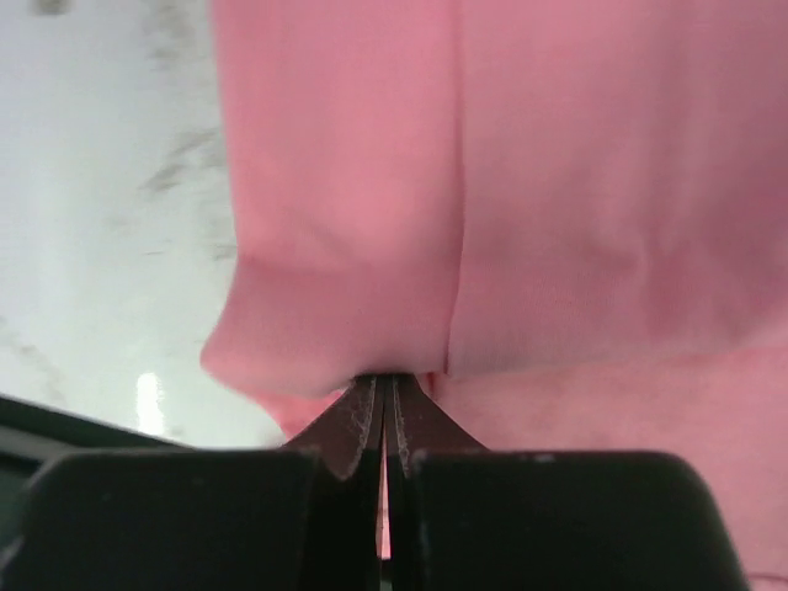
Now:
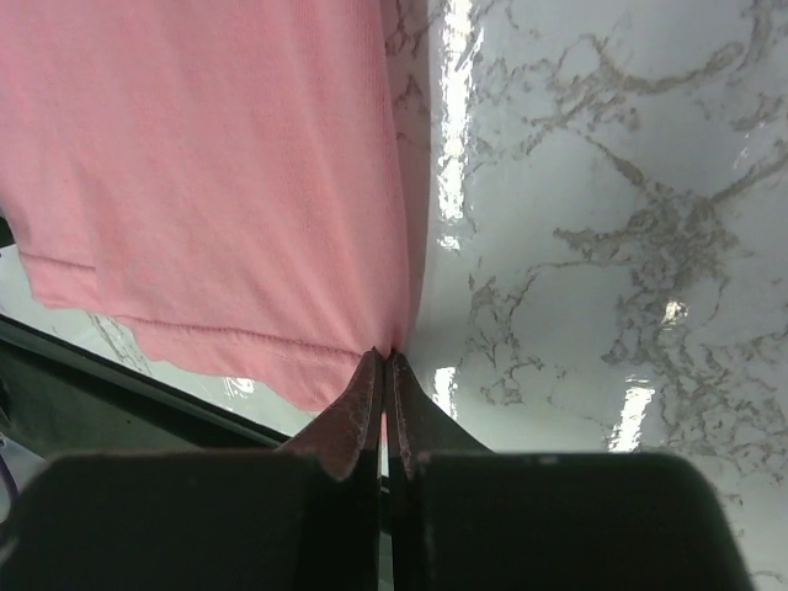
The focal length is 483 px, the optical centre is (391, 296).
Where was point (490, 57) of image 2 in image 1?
out of view
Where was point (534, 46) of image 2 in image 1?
out of view
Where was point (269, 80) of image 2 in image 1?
out of view
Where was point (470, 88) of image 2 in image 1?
out of view
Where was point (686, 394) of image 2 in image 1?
out of view
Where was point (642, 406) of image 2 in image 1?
out of view
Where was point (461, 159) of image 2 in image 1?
out of view
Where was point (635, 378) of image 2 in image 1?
out of view
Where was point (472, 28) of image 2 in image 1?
out of view
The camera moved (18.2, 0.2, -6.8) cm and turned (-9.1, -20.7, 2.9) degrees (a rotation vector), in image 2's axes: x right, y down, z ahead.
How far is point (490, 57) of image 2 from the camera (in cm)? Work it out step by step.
In image 1: out of view, so can't triangulate
Depth by eye ≈ 9.7 cm
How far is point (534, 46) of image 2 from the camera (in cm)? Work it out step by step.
In image 1: out of view, so can't triangulate
Depth by eye ≈ 9.3 cm
